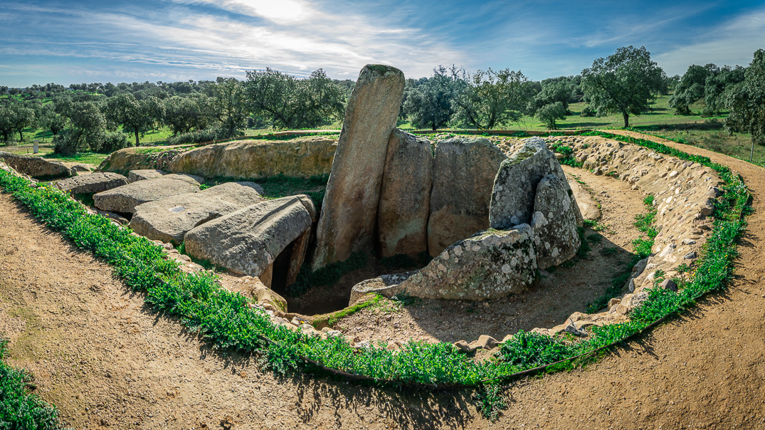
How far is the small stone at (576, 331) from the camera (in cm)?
634.4
